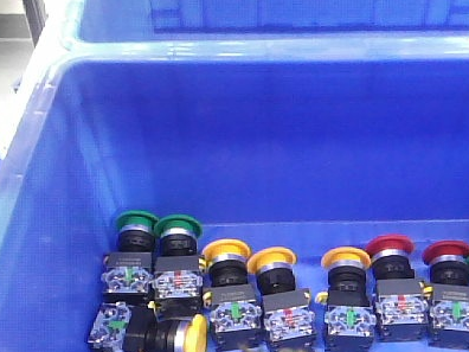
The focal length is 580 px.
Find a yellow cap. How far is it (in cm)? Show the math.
Location: (267, 256)
Opposite edges: (247, 264), (292, 252)
Size in pixels = sqrt((292 - 247)^2 + (264 - 252)^2) = 47 px
Real size: about 3.5 cm
Depth = focal length * real size / size in pixels = 580 * 3.5 / 47 = 43.2 cm
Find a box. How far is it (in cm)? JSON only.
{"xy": [191, 23], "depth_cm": 64.2}
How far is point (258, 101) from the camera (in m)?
0.40
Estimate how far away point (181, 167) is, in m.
0.44
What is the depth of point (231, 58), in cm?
37.9
